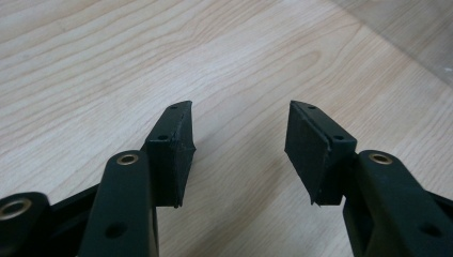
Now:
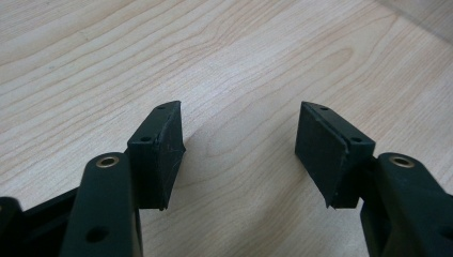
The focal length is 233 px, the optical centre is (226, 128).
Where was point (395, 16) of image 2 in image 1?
[360, 25]
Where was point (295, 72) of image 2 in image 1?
[267, 71]
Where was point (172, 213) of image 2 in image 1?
hidden
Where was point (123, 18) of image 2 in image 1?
[102, 11]
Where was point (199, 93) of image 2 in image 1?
[175, 88]
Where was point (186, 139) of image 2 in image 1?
hidden
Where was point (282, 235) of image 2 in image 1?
[248, 219]
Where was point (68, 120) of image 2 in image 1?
[44, 109]
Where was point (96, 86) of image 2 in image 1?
[73, 77]
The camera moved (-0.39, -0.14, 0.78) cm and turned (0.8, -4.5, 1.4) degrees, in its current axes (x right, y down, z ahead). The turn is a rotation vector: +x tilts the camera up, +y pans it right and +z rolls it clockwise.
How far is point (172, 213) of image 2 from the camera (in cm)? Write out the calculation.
In image 1: hidden, so can't triangulate
Depth ≈ 9.4 cm
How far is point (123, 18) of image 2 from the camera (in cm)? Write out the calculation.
In image 1: (102, 11)
Lens distortion: small
Corrected for the turn = (102, 11) rotated by (-0.8, 4.5, -1.4) degrees = (123, 22)
Parallax in y = 22 − 18 = 4 px, too small to triangulate
Depth ≈ 14.3 cm
